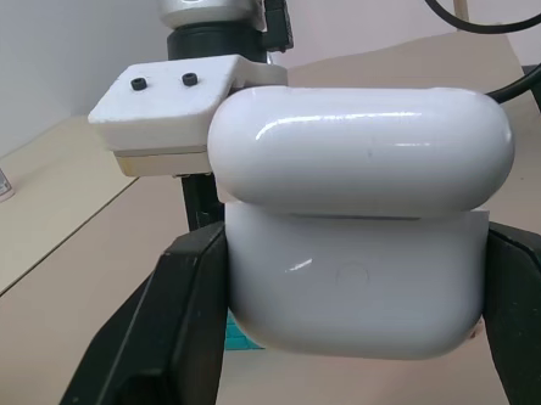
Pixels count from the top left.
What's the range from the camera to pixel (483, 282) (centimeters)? approx. 8.6 centimeters
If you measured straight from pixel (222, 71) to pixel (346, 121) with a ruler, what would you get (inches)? approx. 4.2 inches
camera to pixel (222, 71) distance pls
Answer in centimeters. approx. 17.2 centimeters
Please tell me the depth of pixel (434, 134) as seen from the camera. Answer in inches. approx. 2.8 inches
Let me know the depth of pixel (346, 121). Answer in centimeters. approx. 7.5 centimeters
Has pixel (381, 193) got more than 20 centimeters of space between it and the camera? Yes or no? no
